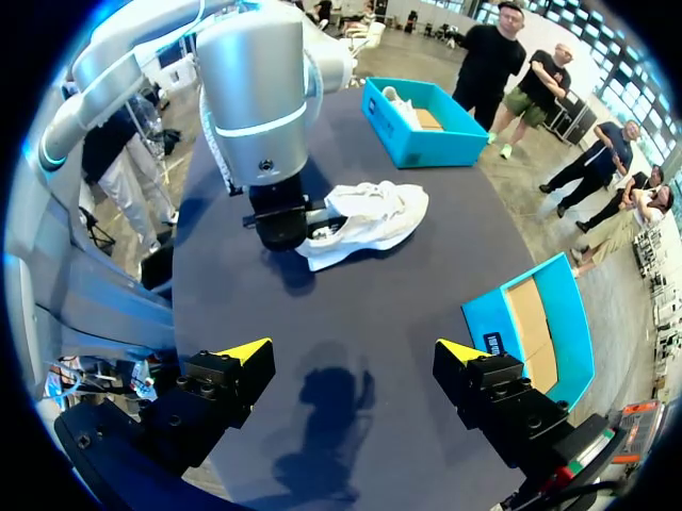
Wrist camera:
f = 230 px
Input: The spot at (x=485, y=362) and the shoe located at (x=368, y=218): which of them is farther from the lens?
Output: The shoe located at (x=368, y=218), by depth.
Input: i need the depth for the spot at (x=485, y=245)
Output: Approximately 53.1 cm.
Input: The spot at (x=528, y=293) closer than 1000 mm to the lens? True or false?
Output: true
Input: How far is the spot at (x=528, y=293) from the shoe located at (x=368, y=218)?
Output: Approximately 49.5 cm.
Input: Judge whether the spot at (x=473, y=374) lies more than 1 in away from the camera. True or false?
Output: true
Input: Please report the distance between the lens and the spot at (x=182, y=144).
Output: 166.6 cm or so.
